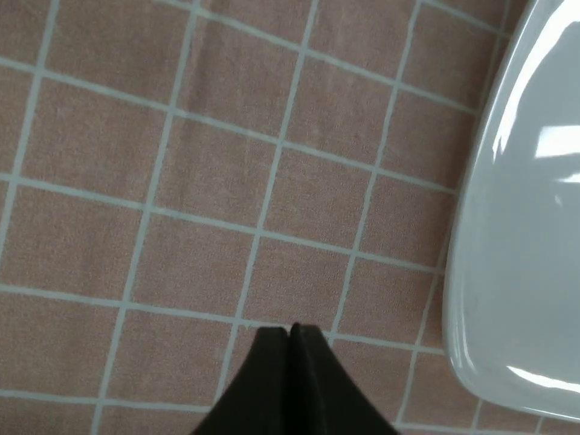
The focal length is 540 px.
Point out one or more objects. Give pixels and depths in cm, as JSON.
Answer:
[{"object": "plate", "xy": [550, 242], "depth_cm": 28.4}]

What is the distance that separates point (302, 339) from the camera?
10.8 centimetres

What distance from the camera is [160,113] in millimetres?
207

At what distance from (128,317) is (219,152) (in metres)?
0.074

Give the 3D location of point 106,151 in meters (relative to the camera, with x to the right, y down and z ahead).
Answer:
(-0.068, -0.025, 0.200)

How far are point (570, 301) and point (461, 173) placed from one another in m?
0.097

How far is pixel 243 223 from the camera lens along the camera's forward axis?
0.225 metres

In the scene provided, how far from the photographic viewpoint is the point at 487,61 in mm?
265

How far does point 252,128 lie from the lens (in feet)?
0.728

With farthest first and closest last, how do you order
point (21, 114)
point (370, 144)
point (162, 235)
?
1. point (370, 144)
2. point (162, 235)
3. point (21, 114)

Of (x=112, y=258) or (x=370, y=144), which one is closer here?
(x=112, y=258)

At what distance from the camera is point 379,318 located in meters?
0.257

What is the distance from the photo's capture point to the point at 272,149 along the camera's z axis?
8.91 inches

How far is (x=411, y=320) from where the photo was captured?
26.4 centimetres

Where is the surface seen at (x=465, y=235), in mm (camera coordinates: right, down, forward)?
(80, 8, 253)

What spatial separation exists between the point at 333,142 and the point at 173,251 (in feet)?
0.273

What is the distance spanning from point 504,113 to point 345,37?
3.28 inches

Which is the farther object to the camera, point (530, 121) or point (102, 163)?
point (530, 121)
